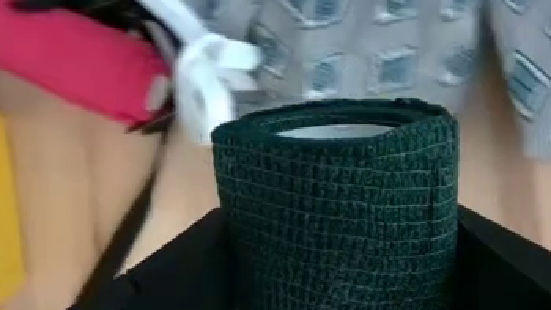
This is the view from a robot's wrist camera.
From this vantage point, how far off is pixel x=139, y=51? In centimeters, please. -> Roughly 22.7 centimeters.
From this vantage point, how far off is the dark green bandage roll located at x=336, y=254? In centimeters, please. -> Roughly 8.7 centimeters.
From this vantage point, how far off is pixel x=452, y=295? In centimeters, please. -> Roughly 9.4 centimeters.
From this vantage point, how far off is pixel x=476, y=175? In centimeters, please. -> Roughly 24.8 centimeters.
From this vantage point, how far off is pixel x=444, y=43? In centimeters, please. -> Roughly 20.0 centimeters.
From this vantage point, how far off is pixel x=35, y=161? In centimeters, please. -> Roughly 27.7 centimeters.
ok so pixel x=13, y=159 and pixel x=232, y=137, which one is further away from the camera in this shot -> Pixel x=13, y=159 is further away.
